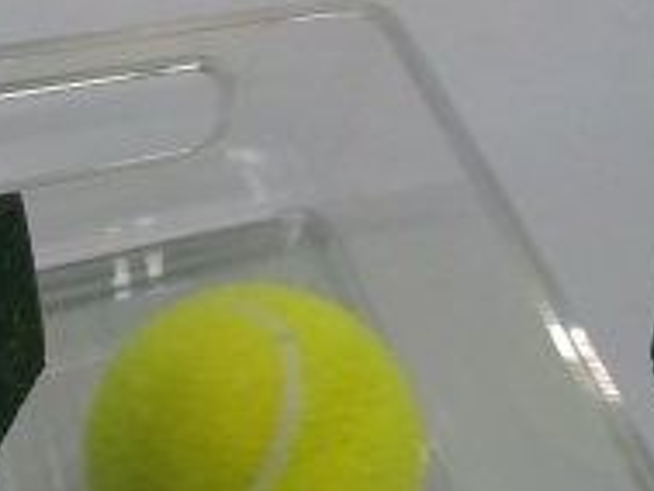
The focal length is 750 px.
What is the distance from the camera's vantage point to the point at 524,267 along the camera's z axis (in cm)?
23.5

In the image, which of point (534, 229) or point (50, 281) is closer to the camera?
point (50, 281)

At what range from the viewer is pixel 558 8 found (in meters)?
0.311

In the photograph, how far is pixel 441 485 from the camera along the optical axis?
0.190m

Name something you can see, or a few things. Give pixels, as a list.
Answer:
- clear plastic tray (468, 233)

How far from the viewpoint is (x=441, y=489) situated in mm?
190

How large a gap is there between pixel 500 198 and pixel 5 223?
0.609ft

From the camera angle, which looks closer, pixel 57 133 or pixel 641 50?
pixel 57 133

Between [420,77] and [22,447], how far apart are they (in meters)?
0.128

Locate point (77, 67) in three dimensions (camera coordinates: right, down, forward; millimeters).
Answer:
(-52, -37, 157)

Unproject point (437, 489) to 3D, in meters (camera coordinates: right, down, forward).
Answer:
(0.028, 0.063, 0.190)

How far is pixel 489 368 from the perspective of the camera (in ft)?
0.698

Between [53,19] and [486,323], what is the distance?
0.179 meters

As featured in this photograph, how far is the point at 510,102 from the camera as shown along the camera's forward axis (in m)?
0.276

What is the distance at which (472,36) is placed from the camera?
0.293 m

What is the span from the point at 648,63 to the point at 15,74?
0.242m

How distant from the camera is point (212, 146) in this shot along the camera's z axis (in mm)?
241

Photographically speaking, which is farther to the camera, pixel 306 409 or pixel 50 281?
pixel 50 281
